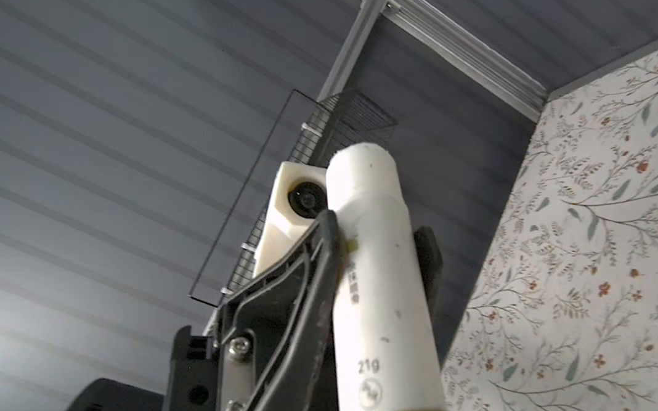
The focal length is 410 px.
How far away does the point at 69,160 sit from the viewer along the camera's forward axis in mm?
702

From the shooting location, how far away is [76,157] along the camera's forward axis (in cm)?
70.4

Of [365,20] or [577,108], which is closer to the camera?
[577,108]

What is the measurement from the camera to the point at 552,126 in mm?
685

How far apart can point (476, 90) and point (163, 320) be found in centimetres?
68.3

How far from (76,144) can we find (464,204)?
64.9cm

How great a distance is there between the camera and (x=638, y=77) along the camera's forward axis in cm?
52.4

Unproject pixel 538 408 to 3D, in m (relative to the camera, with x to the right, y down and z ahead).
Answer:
(0.246, 0.224, 0.440)

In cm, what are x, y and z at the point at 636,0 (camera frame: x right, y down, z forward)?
(42.5, -26.6, 52.0)

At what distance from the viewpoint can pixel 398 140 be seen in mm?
782

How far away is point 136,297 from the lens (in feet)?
2.301

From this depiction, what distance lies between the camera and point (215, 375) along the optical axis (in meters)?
0.155

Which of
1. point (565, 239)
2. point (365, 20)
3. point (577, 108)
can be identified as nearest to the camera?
point (565, 239)

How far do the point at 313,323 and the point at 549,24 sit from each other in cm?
72.2

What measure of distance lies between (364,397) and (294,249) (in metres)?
0.052

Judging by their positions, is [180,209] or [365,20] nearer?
[180,209]

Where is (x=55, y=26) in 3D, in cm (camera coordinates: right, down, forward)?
(-39.0, -24.4, 71.1)

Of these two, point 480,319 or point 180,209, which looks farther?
point 180,209

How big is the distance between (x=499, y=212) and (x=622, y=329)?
1.438ft

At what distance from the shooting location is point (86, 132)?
0.707 meters

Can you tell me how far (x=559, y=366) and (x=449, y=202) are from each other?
1.304 feet

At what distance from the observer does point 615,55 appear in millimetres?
623

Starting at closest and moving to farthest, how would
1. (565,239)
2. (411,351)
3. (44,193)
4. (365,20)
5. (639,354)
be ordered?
(411,351), (639,354), (565,239), (44,193), (365,20)
